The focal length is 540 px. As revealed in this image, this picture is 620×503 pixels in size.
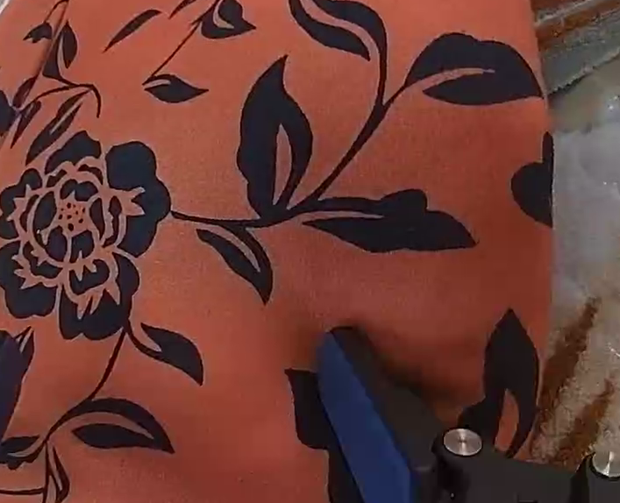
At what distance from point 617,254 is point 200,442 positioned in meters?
0.118

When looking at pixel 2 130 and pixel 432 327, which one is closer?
pixel 432 327

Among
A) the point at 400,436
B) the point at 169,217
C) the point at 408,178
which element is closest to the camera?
the point at 400,436

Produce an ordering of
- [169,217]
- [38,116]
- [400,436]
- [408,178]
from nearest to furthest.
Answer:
[400,436] < [408,178] < [169,217] < [38,116]

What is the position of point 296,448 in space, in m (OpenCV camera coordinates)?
(-0.001, 0.043, 0.114)

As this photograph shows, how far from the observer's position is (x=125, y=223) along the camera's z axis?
148 millimetres

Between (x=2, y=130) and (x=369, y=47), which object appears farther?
(x=2, y=130)

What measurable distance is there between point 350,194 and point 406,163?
14 millimetres

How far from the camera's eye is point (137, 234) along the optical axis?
0.475 ft

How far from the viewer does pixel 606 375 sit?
0.412 feet

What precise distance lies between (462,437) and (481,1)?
9.2 cm

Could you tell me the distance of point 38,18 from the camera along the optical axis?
0.660 ft

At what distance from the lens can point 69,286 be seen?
0.152 metres

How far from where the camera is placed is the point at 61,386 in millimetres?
143

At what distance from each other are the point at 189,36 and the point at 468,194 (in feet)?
0.331

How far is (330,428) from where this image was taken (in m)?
0.113

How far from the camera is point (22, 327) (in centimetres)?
15.5

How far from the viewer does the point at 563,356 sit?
0.437ft

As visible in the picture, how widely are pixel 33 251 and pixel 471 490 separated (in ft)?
0.495

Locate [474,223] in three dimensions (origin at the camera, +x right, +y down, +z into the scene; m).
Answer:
(0.034, -0.005, 0.106)

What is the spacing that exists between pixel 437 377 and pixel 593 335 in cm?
5.7

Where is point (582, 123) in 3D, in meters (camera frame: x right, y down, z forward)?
(0.084, -0.034, 0.143)
